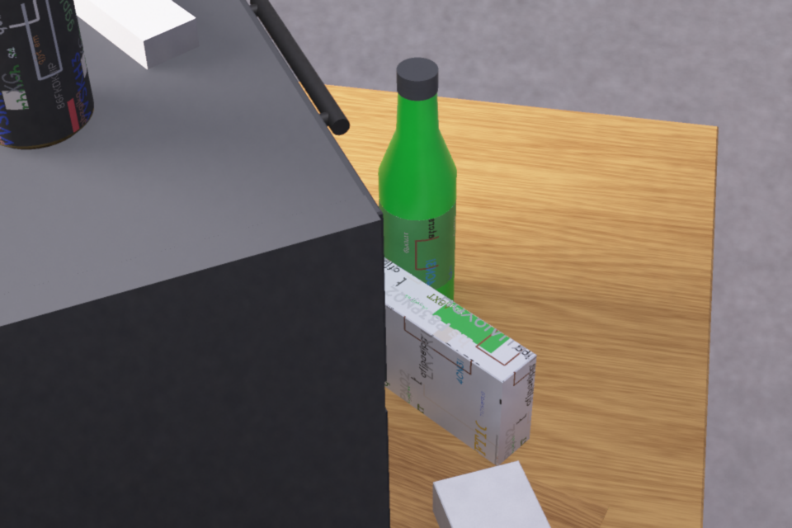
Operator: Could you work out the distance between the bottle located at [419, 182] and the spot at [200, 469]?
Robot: 16.8 inches.
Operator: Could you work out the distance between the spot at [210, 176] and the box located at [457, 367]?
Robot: 16.1 inches.
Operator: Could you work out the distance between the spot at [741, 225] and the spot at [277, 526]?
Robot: 65.7 inches.
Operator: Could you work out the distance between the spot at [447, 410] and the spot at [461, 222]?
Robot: 9.6 inches.
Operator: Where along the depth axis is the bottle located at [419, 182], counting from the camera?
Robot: 39.4 inches.
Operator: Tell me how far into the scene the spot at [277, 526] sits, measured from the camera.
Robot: 26.2 inches.
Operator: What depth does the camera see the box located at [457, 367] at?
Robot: 37.8 inches.
